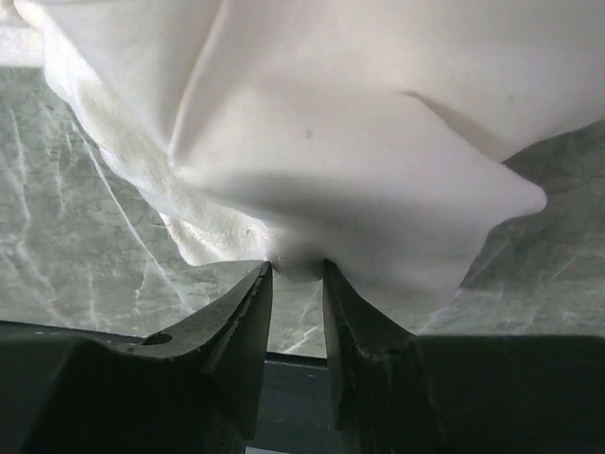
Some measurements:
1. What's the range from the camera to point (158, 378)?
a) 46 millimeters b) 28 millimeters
a
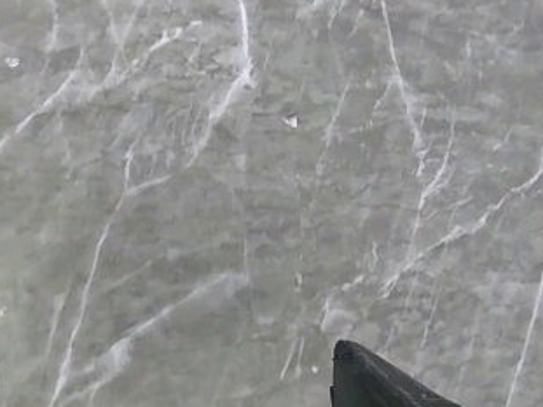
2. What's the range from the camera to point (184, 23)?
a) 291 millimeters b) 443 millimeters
b
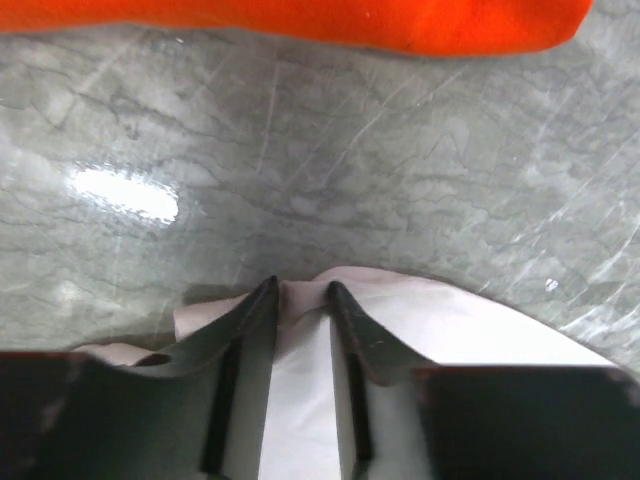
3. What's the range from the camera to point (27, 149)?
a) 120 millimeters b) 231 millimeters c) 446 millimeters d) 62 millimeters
a
